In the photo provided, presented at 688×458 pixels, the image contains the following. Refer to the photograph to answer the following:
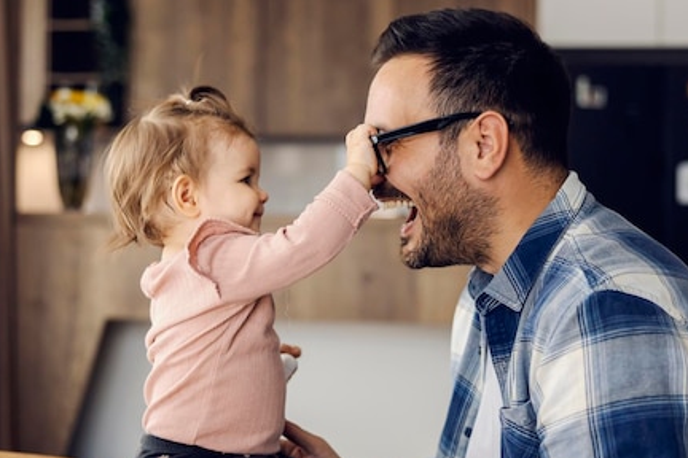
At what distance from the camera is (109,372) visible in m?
3.75

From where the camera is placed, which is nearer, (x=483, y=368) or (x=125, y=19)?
(x=483, y=368)

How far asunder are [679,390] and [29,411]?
9.62 ft

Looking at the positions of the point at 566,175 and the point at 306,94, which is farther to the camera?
the point at 306,94

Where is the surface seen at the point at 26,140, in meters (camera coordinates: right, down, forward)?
(-1.57, -0.44, 5.56)

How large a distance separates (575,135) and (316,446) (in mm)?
2996

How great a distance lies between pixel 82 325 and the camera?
3654 millimetres

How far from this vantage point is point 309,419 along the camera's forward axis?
146 inches

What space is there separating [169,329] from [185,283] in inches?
2.4

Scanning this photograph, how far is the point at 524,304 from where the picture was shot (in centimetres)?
130

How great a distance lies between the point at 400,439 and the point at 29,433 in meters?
1.21

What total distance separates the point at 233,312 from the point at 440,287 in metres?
2.19

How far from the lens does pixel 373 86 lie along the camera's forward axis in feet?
4.77

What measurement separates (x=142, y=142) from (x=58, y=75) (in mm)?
4209

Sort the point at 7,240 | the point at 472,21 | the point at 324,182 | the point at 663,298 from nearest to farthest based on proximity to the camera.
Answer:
the point at 663,298
the point at 472,21
the point at 7,240
the point at 324,182

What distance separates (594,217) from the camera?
1.35 metres

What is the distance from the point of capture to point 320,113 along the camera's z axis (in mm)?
5214

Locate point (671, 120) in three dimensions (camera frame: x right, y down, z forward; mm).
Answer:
(1260, -420, 4331)

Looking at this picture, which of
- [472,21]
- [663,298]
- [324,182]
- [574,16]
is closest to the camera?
[663,298]

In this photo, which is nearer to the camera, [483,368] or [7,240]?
[483,368]

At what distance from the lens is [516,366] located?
1234mm

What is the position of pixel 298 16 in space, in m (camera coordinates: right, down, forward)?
(-0.21, -0.98, 5.18)

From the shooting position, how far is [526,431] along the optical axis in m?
1.23
